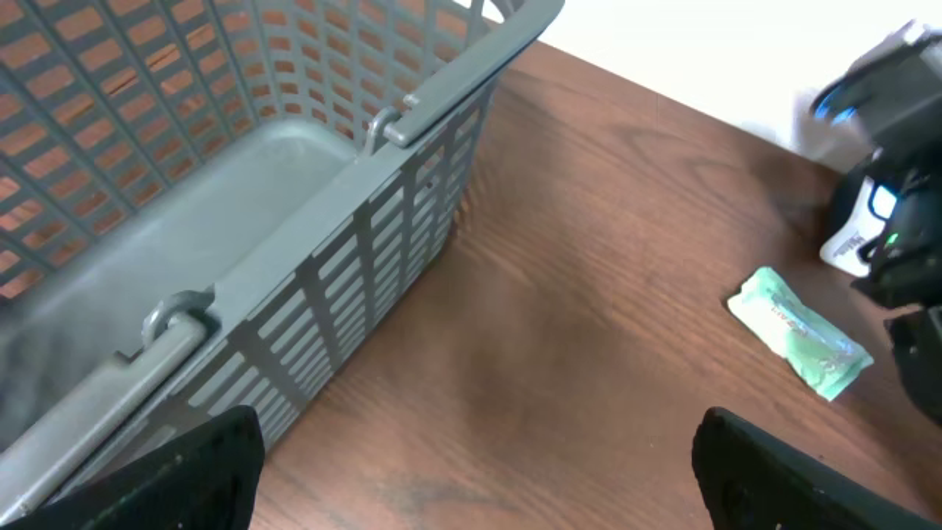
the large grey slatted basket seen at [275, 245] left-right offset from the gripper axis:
6.8 centimeters to the left
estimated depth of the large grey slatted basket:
16.3 centimeters
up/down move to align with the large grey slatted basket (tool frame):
0.7 centimeters up
